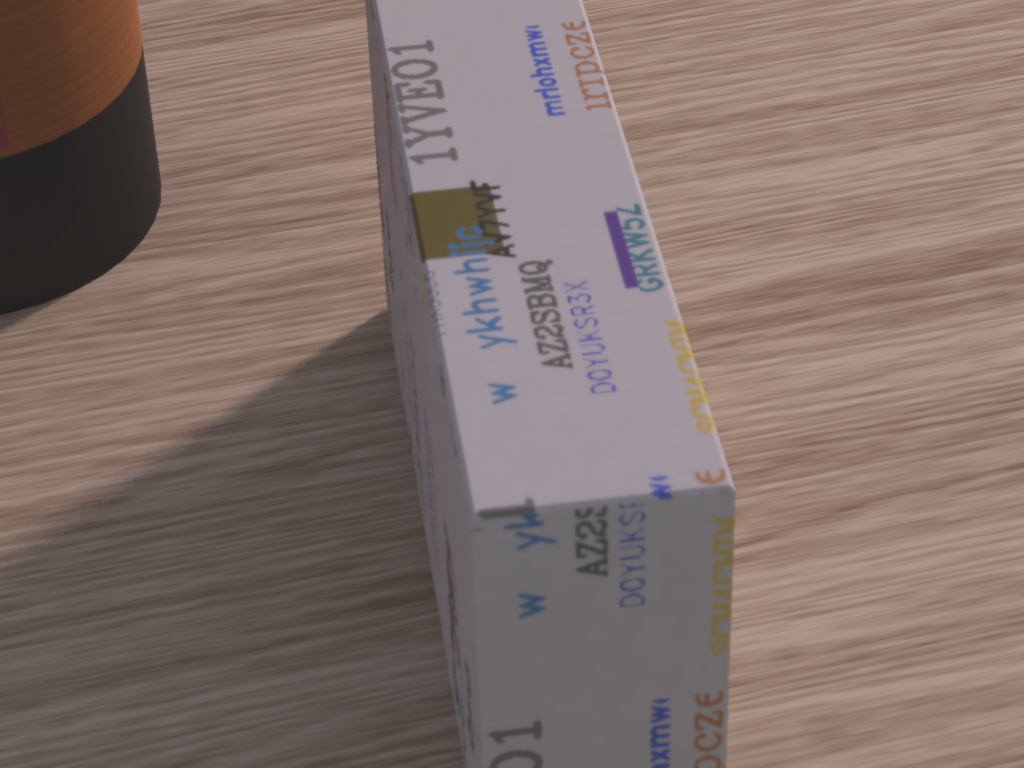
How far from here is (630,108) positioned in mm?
638

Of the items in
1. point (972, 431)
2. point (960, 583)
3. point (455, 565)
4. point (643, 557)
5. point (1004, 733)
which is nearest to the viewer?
point (643, 557)

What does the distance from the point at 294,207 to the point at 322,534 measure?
11.4cm

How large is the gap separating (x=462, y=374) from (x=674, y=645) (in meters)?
0.05

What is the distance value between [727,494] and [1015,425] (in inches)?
6.58

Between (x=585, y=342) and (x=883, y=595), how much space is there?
0.373ft

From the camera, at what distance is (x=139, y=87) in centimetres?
58.7

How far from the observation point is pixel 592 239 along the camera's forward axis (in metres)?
0.44

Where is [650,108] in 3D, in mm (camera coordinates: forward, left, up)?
(638, -34, 67)

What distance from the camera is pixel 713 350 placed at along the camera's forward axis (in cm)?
56.3

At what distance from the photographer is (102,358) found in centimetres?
56.7

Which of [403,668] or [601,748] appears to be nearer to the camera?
[601,748]

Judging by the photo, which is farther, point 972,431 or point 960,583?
point 972,431

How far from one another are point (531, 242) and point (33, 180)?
165mm

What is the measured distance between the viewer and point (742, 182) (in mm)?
612

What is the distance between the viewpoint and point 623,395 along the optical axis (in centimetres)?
40.7

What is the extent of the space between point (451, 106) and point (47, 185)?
130 millimetres

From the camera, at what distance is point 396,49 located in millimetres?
488

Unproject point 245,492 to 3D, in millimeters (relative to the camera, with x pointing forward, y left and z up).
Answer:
(531, 54, -22)

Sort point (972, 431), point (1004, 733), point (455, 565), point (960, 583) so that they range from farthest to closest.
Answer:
1. point (972, 431)
2. point (960, 583)
3. point (1004, 733)
4. point (455, 565)

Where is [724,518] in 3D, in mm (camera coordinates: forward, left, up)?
(393, -32, -20)

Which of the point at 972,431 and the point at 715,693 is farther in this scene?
the point at 972,431

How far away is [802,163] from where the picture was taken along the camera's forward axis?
2.027 ft
